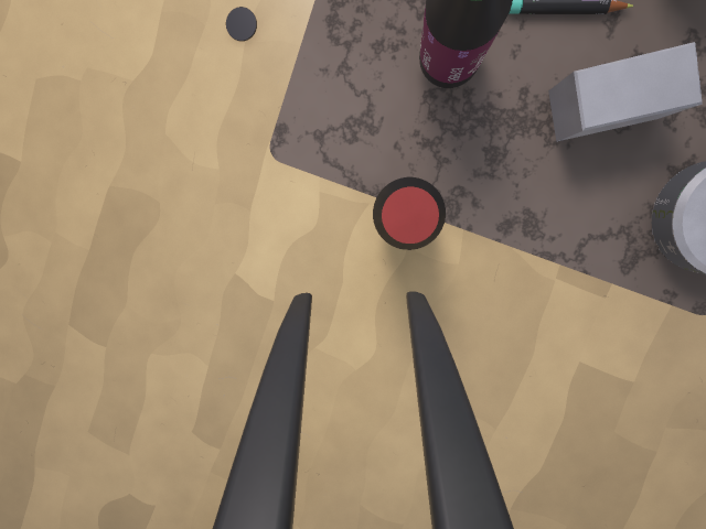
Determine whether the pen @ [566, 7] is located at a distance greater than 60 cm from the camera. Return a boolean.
false
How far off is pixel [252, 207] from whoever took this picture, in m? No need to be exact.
0.37
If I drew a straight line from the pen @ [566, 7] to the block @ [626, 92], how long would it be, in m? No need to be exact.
0.09
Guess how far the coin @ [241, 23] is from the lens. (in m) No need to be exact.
0.35
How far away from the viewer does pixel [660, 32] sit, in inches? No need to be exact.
13
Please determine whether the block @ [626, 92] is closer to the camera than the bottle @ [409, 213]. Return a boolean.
false
